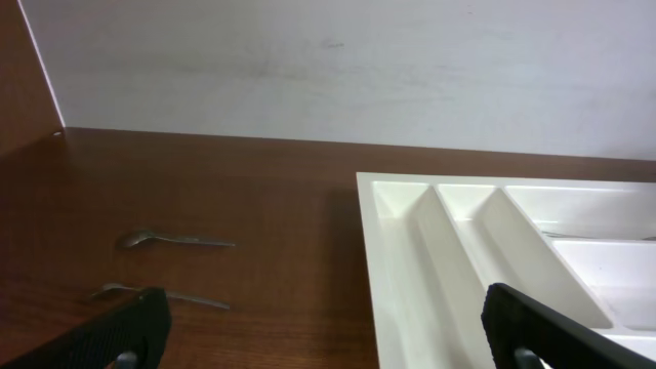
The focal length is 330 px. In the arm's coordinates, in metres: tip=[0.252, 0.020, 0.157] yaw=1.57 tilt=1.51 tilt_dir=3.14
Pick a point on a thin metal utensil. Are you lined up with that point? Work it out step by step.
Thin metal utensil: pixel (108, 287)
Where the gripper would land if it went straight down: below the picture
Error right in the picture: about -0.201 m
Error up in the picture: about 0.154 m
Picture right, in the arm's axes = (cos(yaw), sin(yaw)) = (cos(1.57), sin(1.57)) = (0.001, 1.000)
Picture up, in the arm's axes = (-sin(yaw), cos(yaw)) = (-1.000, 0.001)
Move = error right * picture right + error up * picture up = -0.201 * (0.001, 1.000) + 0.154 * (-1.000, 0.001) = (-0.154, -0.201) m
New position = tip + move = (0.252, 0.020) + (-0.154, -0.201) = (0.098, -0.181) m
Length of the move = sqrt((-0.154)^2 + (-0.201)^2) = 0.253 m
Lined up (within 0.02 m)? 0.253 >= 0.02, so no
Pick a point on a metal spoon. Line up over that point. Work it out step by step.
Metal spoon: pixel (135, 237)
Where the gripper would land if it went straight down: below the picture
Error right in the picture: about -0.212 m
Error up in the picture: about 0.227 m
Picture right, in the arm's axes = (cos(yaw), sin(yaw)) = (cos(1.57), sin(1.57)) = (0.001, 1.000)
Picture up, in the arm's axes = (-sin(yaw), cos(yaw)) = (-1.000, 0.001)
Move = error right * picture right + error up * picture up = -0.212 * (0.001, 1.000) + 0.227 * (-1.000, 0.001) = (-0.227, -0.212) m
New position = tip + move = (0.252, 0.020) + (-0.227, -0.212) = (0.025, -0.192) m
Length of the move = sqrt((-0.227)^2 + (-0.212)^2) = 0.311 m
Already lined up (within 0.02 m)? 0.311 >= 0.02, so no
